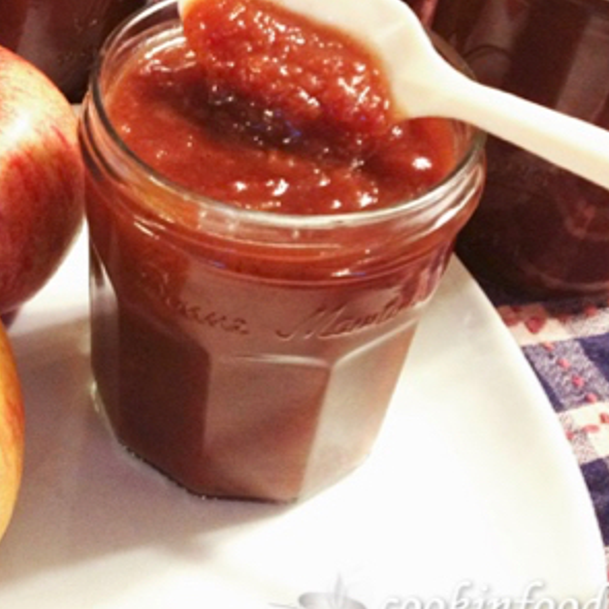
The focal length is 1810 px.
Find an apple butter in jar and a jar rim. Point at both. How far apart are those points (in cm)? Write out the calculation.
Apple butter in jar: at (259, 244), depth ~ 34.8 cm
Jar rim: at (254, 215), depth ~ 34.5 cm
Difference across the image ~ 0.6 cm
Depth difference = 34.8 - 34.5 = 0.3 cm
Total distance = sqrt(difference across the image**2 + depth difference**2) = sqrt(0.6**2 + 0.3**2) = 0.7 cm
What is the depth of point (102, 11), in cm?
48.9
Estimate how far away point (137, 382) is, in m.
0.397
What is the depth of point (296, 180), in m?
0.363
